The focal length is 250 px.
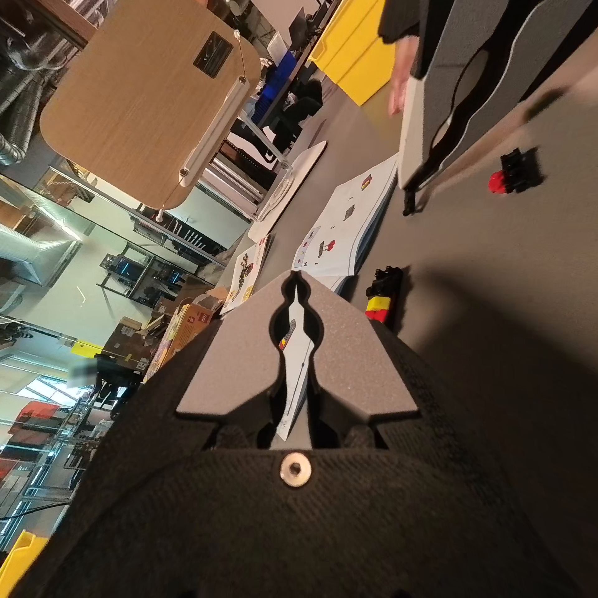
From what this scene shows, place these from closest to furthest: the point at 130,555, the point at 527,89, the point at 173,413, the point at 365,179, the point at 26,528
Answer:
1. the point at 130,555
2. the point at 173,413
3. the point at 527,89
4. the point at 365,179
5. the point at 26,528

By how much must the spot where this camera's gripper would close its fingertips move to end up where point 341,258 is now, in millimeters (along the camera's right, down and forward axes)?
(37, -20, 65)

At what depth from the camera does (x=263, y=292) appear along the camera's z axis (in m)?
0.112

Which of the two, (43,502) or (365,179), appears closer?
(365,179)

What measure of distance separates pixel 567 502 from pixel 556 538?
1.0 centimetres

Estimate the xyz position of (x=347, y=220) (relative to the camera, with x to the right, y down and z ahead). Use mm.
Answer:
(47, -76, 243)

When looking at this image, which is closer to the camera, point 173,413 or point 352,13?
point 173,413

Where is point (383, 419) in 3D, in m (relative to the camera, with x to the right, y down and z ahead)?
(0.021, 0.031, 0.064)

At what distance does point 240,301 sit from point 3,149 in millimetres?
3513

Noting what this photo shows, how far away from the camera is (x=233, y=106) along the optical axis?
0.433 m

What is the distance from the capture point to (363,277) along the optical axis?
19.6 cm

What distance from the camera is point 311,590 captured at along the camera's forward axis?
0.121ft

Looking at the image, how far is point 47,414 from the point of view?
383.7 cm

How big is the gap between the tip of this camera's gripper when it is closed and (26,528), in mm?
4633

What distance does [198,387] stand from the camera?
0.232ft

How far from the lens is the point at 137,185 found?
42.0 centimetres

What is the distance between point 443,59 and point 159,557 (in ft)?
0.657

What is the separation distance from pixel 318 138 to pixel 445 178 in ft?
1.425

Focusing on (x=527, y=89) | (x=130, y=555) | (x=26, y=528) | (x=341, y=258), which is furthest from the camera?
(x=26, y=528)

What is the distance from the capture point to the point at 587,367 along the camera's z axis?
0.274ft

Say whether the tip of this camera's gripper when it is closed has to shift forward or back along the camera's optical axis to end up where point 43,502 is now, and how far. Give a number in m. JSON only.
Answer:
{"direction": "forward", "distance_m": 2.731}

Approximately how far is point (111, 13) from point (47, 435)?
4996 millimetres

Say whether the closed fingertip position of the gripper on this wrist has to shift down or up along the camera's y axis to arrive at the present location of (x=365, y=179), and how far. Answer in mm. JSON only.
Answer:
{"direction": "up", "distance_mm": 113}

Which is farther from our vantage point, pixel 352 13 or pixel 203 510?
pixel 352 13

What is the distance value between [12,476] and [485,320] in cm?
414.5

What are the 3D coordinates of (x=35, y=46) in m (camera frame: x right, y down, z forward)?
(-2.241, -2.143, 2.132)

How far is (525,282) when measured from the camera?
10.9 cm
